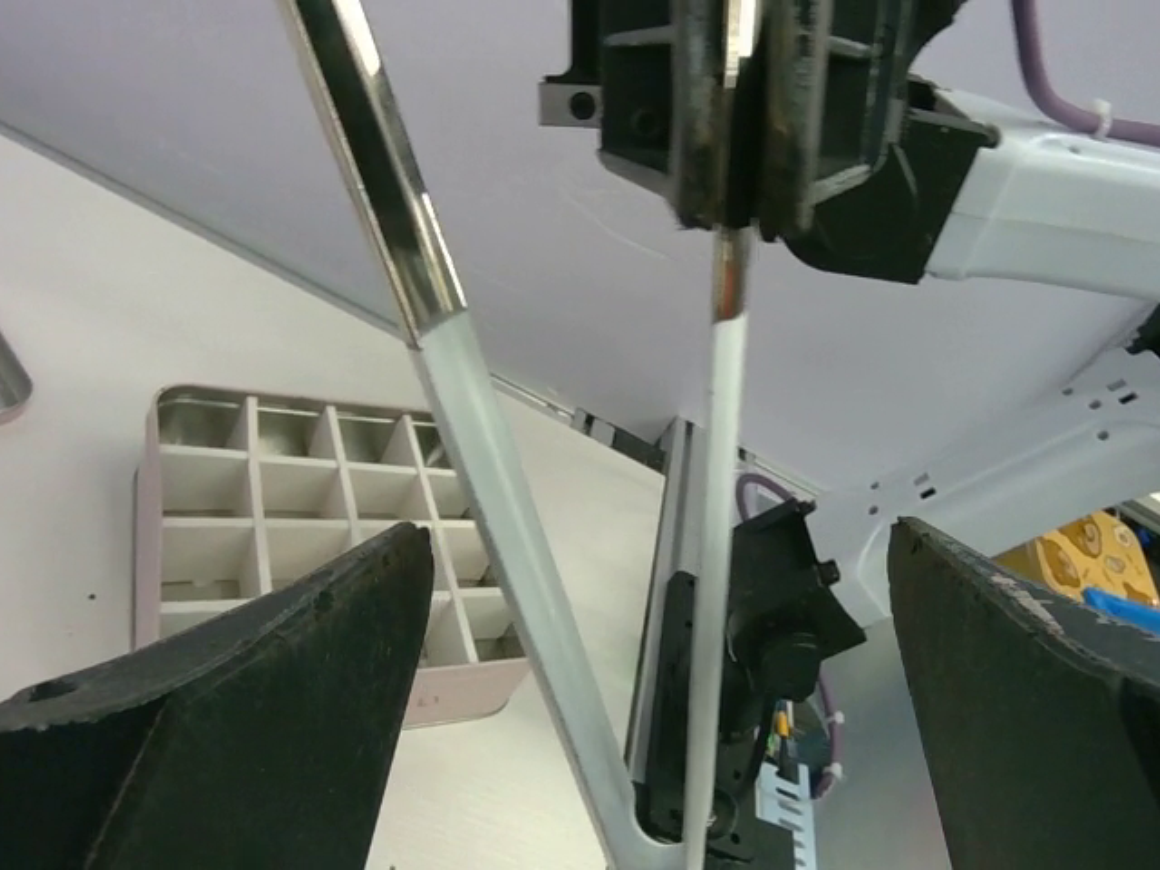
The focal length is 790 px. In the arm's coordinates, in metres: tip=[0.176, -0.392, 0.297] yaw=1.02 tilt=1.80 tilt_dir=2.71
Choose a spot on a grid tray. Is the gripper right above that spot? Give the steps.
Grid tray: pixel (251, 472)
Where the gripper would land: below the picture
Gap right in the picture ≈ -0.119 m
Gap up in the picture ≈ 0.203 m
Picture right, in the arm's axes = (cos(yaw), sin(yaw)) = (cos(1.02), sin(1.02)) = (0.523, 0.852)
Picture up, in the arm's axes = (-sin(yaw), cos(yaw)) = (-0.852, 0.523)
Move = gap right * picture right + gap up * picture up = -0.119 * (0.523, 0.852) + 0.203 * (-0.852, 0.523) = (-0.235, 0.005) m
Goal = tip + move = (0.176, -0.392) + (-0.235, 0.005) = (-0.059, -0.387) m
Distance to move = sqrt((-0.235)^2 + 0.005^2) = 0.235 m
Lined up (within 0.02 m)? 0.235 >= 0.02, so no
